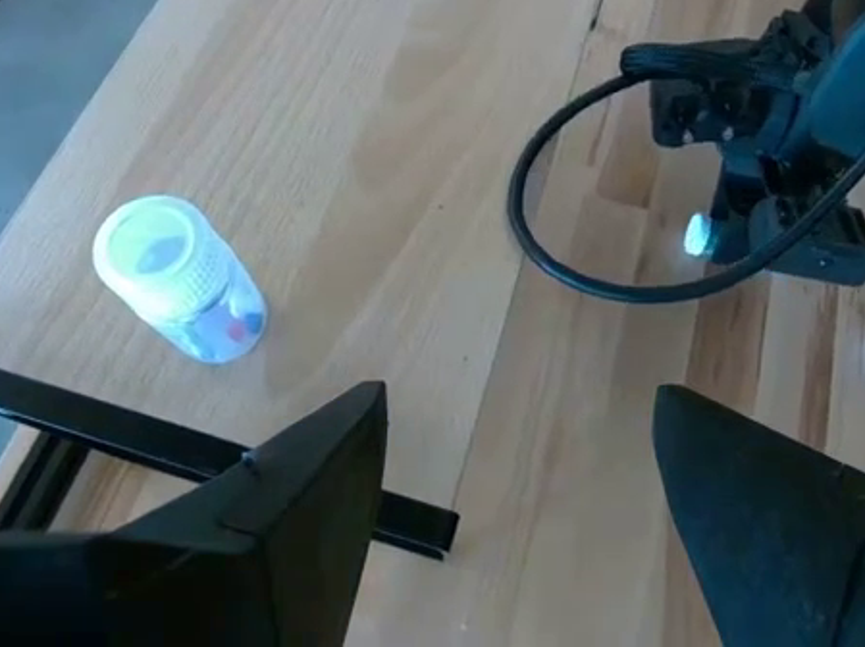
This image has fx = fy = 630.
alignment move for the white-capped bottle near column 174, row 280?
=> left by 9.0 centimeters and up by 0.6 centimeters
